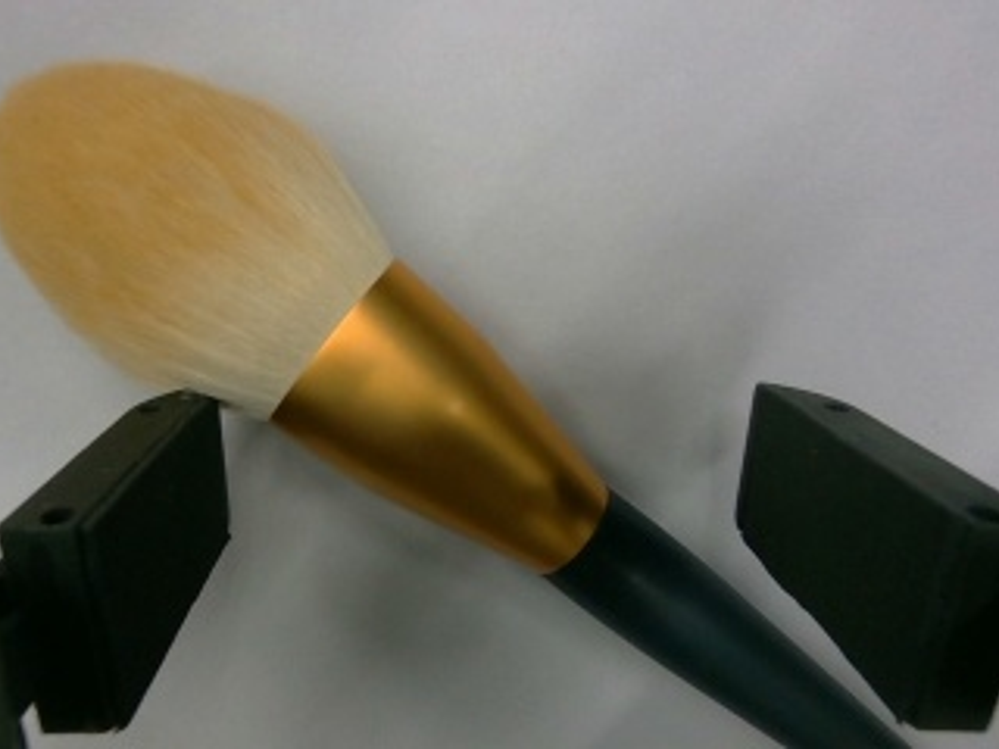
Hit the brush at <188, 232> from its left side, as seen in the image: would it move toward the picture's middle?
Yes
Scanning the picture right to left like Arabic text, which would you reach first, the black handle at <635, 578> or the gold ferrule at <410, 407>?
The black handle
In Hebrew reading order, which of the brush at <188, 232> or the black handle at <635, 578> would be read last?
The brush
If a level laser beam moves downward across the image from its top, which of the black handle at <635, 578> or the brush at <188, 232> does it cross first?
The brush
